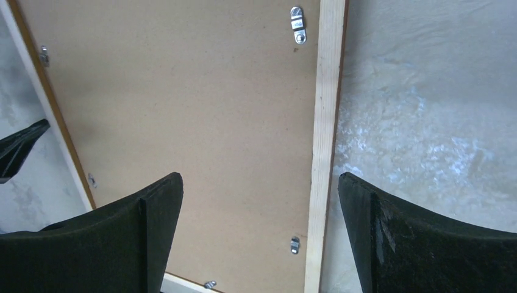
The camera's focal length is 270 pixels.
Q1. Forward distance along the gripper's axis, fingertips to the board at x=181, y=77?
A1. It's 4.8 inches.

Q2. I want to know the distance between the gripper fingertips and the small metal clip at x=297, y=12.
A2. The fingertips are 4.7 inches from the small metal clip at x=297, y=12.

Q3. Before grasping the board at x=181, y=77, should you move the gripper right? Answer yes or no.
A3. No.

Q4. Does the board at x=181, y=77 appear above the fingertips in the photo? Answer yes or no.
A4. Yes.

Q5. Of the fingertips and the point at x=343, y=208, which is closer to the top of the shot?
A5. The fingertips are nearer the top of the shot than the point at x=343, y=208.

